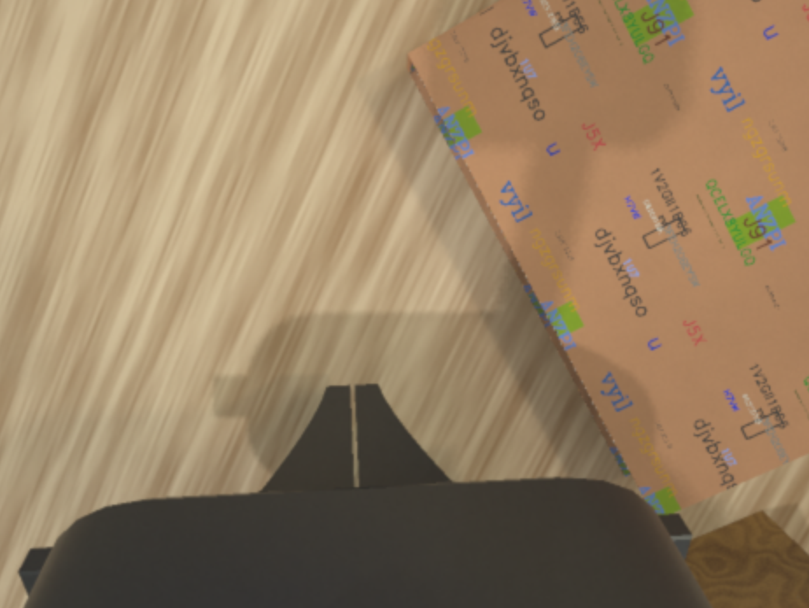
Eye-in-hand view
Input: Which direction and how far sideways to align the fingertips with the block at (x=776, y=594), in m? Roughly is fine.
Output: Right: 0.11 m.
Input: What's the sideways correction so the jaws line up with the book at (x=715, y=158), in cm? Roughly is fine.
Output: Right: 9 cm.
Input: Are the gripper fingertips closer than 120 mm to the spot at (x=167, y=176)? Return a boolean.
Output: True
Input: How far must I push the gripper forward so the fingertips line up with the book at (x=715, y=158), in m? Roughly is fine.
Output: 0.01 m.
